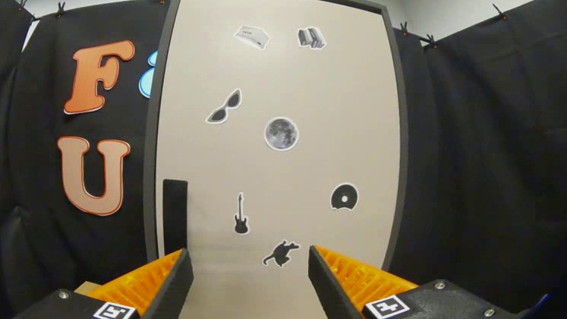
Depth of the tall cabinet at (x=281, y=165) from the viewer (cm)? 34.1
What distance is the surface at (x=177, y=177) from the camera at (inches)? 12.1
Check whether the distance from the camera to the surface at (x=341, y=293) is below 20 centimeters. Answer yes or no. yes
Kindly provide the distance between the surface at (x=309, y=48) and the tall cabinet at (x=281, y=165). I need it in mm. 213
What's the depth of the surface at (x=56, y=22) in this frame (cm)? 54.8
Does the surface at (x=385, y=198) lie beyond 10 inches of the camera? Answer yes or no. yes
